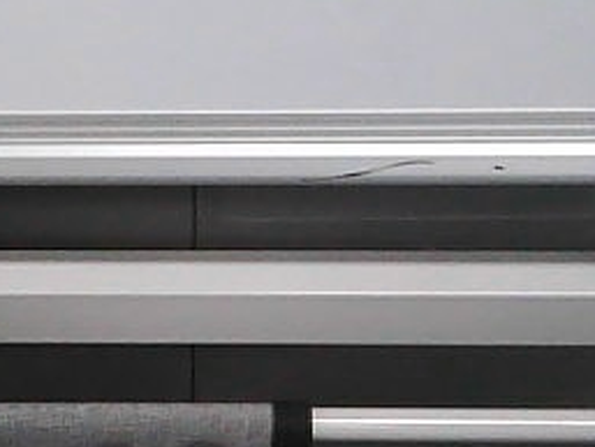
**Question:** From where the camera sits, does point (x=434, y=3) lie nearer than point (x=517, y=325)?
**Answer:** yes

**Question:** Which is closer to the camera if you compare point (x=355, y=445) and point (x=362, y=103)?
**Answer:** point (x=362, y=103)

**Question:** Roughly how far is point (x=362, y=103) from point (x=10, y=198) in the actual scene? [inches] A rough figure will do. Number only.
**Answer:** 4

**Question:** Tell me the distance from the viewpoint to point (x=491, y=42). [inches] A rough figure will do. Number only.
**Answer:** 11

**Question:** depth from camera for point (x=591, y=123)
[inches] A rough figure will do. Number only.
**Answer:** 12

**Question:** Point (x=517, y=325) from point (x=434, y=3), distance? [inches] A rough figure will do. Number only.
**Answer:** 4

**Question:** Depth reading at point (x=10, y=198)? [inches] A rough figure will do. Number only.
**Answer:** 12

